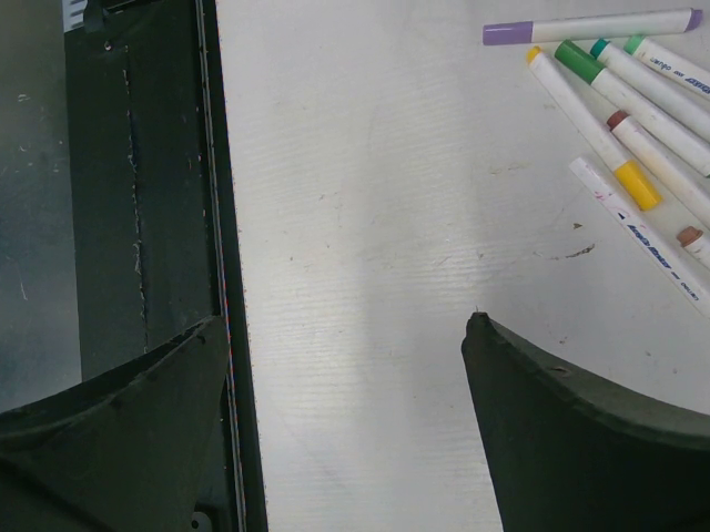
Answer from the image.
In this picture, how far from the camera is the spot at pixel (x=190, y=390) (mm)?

112 mm

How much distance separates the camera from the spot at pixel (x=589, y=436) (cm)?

7.3 cm

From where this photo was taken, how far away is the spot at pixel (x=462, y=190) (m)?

0.319 m

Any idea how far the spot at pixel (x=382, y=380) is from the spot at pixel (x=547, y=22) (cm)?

25.7 cm

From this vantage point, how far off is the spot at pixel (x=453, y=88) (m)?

0.324 m

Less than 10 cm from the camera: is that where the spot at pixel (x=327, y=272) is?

no

